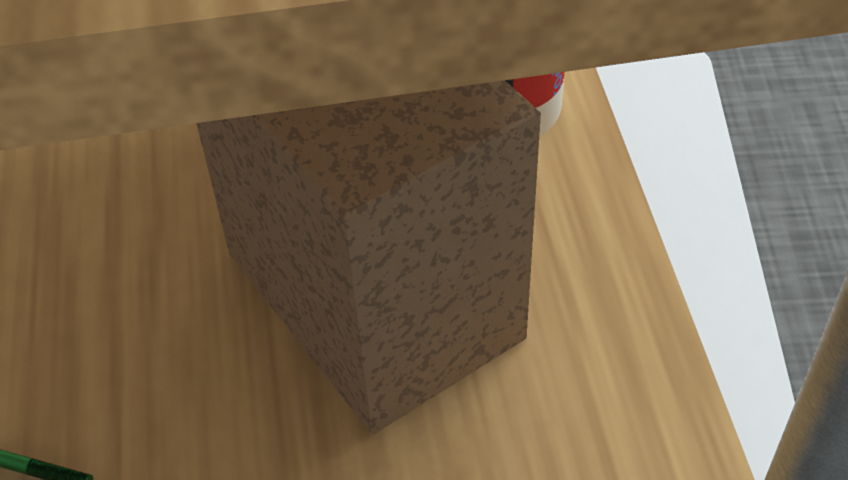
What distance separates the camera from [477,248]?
0.311 meters

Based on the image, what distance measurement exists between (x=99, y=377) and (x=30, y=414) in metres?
0.022

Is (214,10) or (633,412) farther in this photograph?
(633,412)

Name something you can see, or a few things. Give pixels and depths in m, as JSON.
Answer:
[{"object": "bolt", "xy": [39, 468], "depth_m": 0.333}]

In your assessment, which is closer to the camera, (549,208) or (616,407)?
(616,407)

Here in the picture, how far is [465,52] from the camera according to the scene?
0.164 metres

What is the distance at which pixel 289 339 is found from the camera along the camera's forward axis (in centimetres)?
36.6

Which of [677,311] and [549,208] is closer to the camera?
[677,311]

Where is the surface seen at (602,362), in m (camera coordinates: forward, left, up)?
(0.358, -0.054, -0.037)

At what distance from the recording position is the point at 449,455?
339mm

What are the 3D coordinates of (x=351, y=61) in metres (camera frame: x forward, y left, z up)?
(0.162, 0.010, 0.024)

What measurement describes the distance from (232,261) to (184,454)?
0.071 m

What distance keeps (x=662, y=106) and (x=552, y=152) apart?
6.3 centimetres

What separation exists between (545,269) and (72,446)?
0.506ft

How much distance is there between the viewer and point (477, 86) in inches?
11.57

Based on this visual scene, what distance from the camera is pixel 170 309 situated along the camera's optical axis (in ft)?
1.231

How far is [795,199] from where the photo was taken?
42.1cm

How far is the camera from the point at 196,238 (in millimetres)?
393
